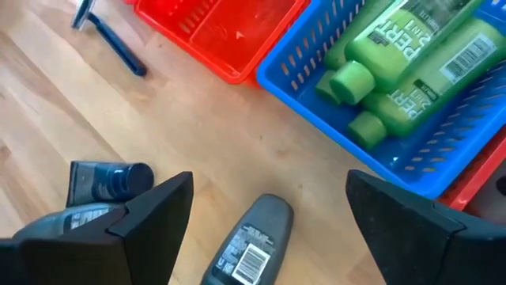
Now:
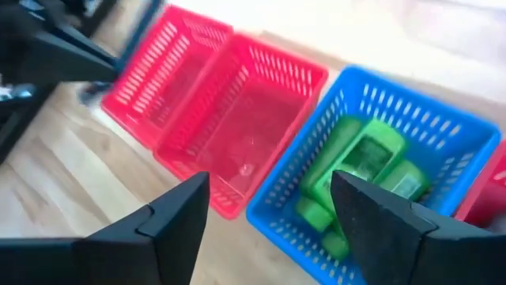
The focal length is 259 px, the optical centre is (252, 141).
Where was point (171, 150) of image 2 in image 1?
[159, 12]
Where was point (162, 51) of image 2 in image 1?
out of view
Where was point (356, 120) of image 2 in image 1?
out of view
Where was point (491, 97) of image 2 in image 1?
out of view
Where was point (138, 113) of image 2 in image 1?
out of view
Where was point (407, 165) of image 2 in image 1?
[480, 25]
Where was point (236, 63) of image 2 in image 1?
out of view
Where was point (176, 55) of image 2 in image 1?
out of view
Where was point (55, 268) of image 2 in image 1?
on the gripper
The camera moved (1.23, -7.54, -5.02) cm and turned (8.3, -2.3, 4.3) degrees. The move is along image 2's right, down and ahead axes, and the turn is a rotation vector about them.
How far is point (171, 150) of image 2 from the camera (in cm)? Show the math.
Same point in image 1: (159, 12)
Lens distortion: small
Without the rotation = (159, 12) rotated by (-8.3, 2.3, -4.3) degrees = (168, 64)
Parallax in y = 64 - 150 = -86 px
Pixels from centre = 64 - 141 = -77 px
Depth = (focal length * move down - pixels from centre * move ahead) / parallax = (259 * (-7.54) - (-77) * (-5.02)) / (-86) = (-1952.86 - 386.54) / (-86) = -2339.4 / (-86) = 27.2 cm
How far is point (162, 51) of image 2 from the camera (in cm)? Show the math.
Same point in image 1: out of view, so can't triangulate
Estimated depth: about 33.3 cm
